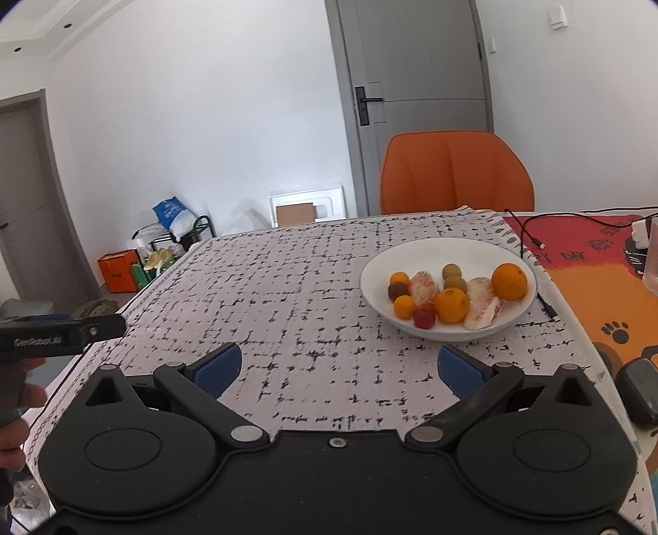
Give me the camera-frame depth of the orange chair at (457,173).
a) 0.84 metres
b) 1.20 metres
a) 0.84 metres
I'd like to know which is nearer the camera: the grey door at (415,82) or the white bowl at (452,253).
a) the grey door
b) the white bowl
b) the white bowl
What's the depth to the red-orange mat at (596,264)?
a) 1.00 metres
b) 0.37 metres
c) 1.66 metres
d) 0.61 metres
b) 0.37 metres
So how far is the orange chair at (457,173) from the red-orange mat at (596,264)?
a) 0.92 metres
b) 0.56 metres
b) 0.56 metres
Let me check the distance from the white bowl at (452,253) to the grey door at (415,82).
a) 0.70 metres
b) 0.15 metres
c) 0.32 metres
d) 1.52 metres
d) 1.52 metres
